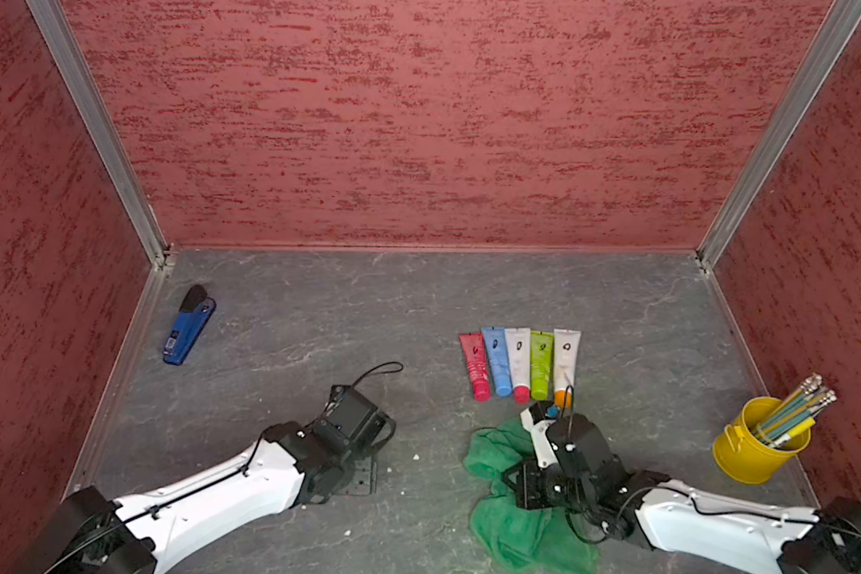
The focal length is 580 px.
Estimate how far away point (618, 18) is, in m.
0.882
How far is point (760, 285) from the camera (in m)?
1.103
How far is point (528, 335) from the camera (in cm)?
108.8
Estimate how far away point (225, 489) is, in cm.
52.3
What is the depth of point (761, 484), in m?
0.910
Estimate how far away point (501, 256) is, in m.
1.234
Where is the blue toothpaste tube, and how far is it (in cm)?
(495, 336), 108.5 cm
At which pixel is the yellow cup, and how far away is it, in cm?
(737, 452), 86.9 cm
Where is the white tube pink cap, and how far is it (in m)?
(518, 338), 1.076 m
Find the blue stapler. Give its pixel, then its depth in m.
(197, 308), 1.132 m
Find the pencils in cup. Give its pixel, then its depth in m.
(800, 410), 0.835 m
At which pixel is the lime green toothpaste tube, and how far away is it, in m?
(542, 343), 1.071 m
